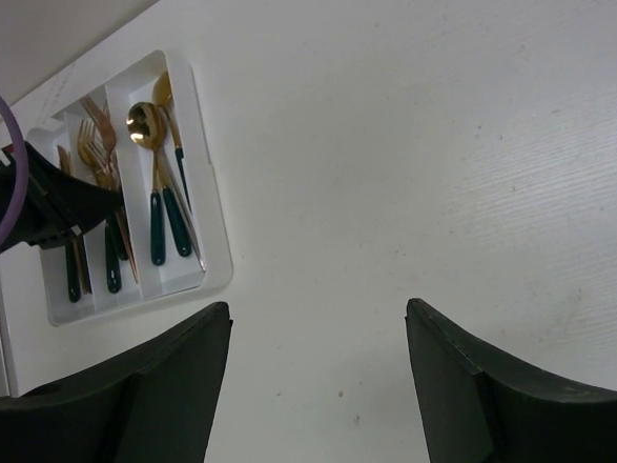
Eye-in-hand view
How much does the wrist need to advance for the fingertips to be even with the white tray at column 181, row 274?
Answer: ~20.9 centimetres
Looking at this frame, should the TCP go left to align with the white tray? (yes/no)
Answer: yes
